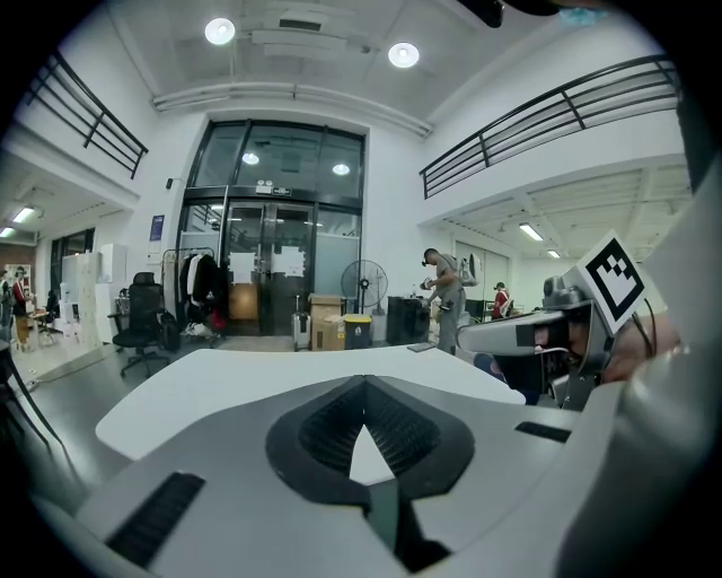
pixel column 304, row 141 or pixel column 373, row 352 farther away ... pixel column 304, row 141
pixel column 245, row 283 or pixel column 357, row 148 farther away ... pixel column 357, row 148
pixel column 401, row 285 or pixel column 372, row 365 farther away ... pixel column 401, row 285
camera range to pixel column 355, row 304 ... 3.4 m
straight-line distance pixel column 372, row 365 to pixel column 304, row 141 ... 4.3 m
